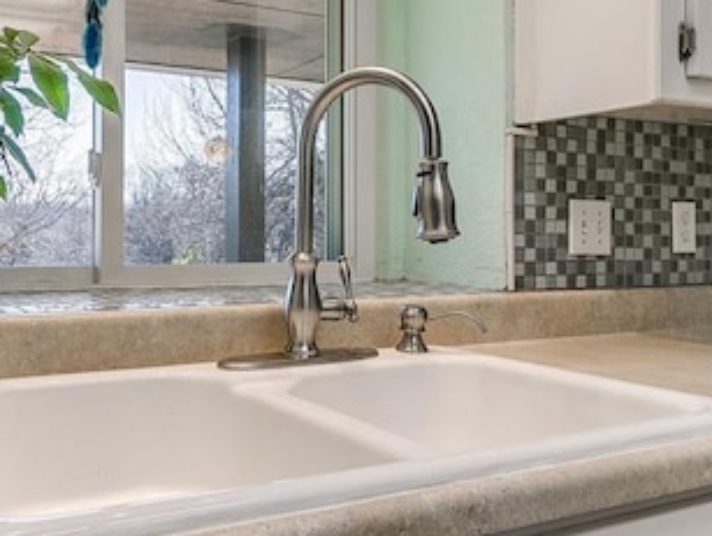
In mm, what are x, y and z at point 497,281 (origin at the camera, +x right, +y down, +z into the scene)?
(251, 22, 1535)

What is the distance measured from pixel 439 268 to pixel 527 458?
94 cm

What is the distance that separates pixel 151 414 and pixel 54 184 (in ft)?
1.88

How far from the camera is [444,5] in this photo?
64.8 inches

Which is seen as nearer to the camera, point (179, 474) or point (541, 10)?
point (179, 474)

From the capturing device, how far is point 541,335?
1511 millimetres

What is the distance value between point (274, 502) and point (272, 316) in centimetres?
65

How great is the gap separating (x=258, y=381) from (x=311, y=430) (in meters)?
0.19

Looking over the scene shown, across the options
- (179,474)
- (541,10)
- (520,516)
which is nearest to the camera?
(520,516)

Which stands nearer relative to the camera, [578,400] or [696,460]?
[696,460]

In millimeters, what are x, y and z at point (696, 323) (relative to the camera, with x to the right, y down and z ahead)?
(669, 106, 1727)

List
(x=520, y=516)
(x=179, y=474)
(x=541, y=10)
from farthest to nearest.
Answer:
(x=541, y=10)
(x=179, y=474)
(x=520, y=516)

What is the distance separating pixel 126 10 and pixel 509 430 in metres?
0.99

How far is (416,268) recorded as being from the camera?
1.73 metres

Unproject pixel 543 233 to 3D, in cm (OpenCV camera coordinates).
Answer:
(34, -7, 155)

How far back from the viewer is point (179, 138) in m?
1.56

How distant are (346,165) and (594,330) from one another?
582mm

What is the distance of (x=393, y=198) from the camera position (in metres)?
1.75

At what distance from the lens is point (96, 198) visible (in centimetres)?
147

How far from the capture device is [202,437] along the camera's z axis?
1.08 m

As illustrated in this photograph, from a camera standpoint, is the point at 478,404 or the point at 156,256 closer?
the point at 478,404

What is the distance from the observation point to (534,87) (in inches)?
59.4

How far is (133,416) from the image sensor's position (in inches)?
41.5
